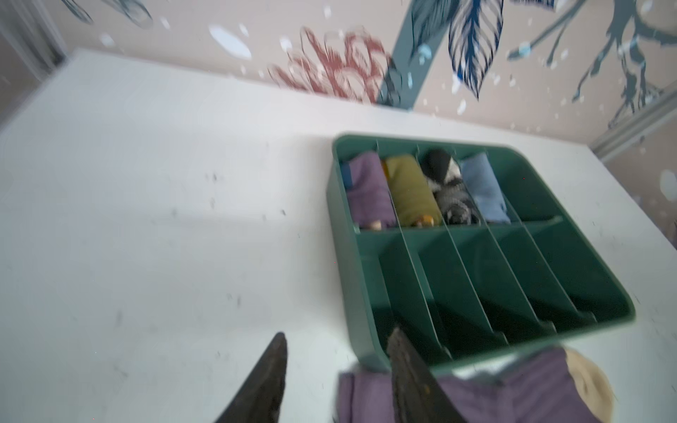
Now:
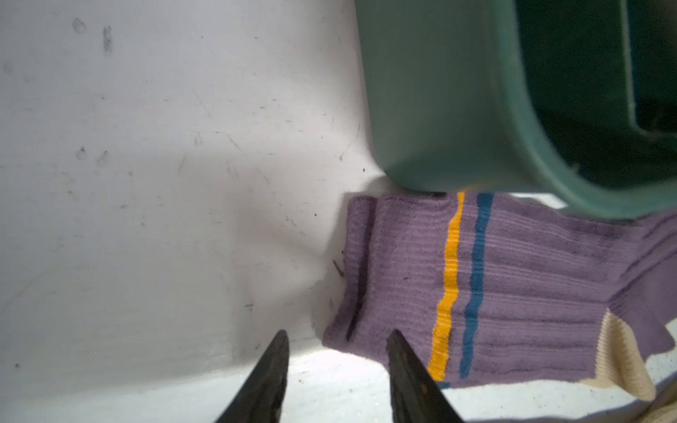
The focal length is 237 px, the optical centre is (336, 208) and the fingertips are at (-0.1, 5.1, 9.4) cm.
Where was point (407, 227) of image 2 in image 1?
[371, 392]
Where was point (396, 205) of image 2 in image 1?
[364, 378]
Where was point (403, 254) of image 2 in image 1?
[369, 409]
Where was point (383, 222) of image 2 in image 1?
[358, 390]
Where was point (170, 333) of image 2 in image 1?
out of view
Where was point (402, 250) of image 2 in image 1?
[369, 407]
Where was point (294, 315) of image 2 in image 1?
out of view
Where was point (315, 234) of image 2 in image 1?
[323, 399]
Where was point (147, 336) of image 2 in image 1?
out of view
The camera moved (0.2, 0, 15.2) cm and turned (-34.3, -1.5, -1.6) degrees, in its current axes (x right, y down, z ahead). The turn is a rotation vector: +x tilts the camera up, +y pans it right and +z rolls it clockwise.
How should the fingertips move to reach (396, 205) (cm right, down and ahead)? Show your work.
In image 1: (364, 378)
Lens distortion: small
Corrected for the turn = (364, 378) rotated by (34.3, 1.5, 1.6) degrees = (363, 214)
Shift in x = 363 − 396 = -33 px
Pixels from centre = 363 − 336 = 27 px
Depth = (focal length × move right − pixels from centre × move ahead) / shift = (237 × 0.2 − 27 × 15.2) / (-33) = (47.4 − 410.4) / (-33) = -363 / (-33) = 11.0 cm
Right of the camera = (x − centre x) × depth / focal length = (396 − 336) × 11.0 / 237 = 2.8 cm
Down from the camera = (y − centre y) × depth / focal length = (205 − 208) × 11.0 / 237 = -0.1 cm
From the fingertips = (right, down, depth) − fingertips = (2.8, -0.1, 11.0) − (-0.1, 5.1, 9.4) = (2.9, -5.2, 1.6) cm
Between the fingers? no
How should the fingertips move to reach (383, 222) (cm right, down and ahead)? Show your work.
In image 1: (358, 390)
Lens distortion: small
Corrected for the turn = (358, 390) rotated by (34.3, 1.5, 1.6) degrees = (357, 222)
Shift in x = 357 − 383 = -26 px
Pixels from centre = 357 − 336 = 21 px
Depth = (focal length × move right − pixels from centre × move ahead) / shift = (237 × 0.2 − 21 × 15.2) / (-26) = (47.4 − 319.2) / (-26) = -271.8 / (-26) = 10.5 cm
Right of the camera = (x − centre x) × depth / focal length = (383 − 336) × 10.5 / 237 = 2.1 cm
Down from the camera = (y − centre y) × depth / focal length = (222 − 208) × 10.5 / 237 = 0.6 cm
From the fingertips = (right, down, depth) − fingertips = (2.1, 0.6, 10.5) − (-0.1, 5.1, 9.4) = (2.2, -4.5, 1.1) cm
Between the fingers? no
